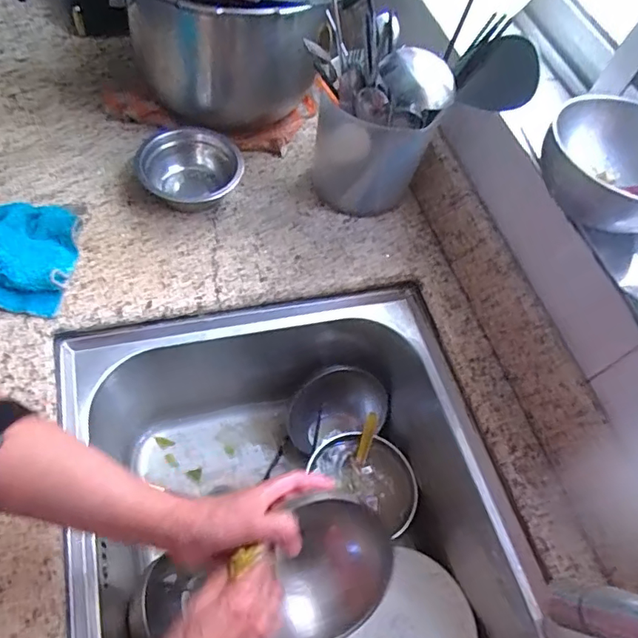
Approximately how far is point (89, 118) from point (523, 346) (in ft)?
2.136

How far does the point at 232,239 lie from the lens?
2.065ft

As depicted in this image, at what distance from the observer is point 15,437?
0.306m

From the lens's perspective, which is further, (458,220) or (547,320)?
(458,220)

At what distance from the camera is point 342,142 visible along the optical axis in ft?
2.017

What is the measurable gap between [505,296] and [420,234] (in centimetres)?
16.1

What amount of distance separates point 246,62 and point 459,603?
0.711 m

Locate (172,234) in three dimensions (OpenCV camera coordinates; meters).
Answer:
(-0.187, -0.102, 0.622)

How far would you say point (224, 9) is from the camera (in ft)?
1.846

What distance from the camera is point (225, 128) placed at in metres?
0.701

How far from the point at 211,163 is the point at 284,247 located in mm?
157

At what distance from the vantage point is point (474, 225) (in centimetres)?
60.5

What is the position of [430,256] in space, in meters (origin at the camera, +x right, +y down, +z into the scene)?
(0.137, -0.075, 0.661)

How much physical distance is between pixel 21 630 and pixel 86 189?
1.655 ft

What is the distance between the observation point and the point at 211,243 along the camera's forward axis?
24.59 inches

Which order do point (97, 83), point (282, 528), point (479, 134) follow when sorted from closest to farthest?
point (282, 528), point (479, 134), point (97, 83)

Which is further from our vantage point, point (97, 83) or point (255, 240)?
point (97, 83)

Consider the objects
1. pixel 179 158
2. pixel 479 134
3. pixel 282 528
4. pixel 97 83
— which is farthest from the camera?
pixel 97 83

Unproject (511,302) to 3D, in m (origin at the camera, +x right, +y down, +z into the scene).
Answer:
(0.202, -0.014, 0.562)

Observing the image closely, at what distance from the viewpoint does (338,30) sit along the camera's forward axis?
555mm

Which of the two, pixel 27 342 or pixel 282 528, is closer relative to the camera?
pixel 282 528

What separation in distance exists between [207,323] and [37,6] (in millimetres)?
658

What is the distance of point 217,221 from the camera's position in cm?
64.8
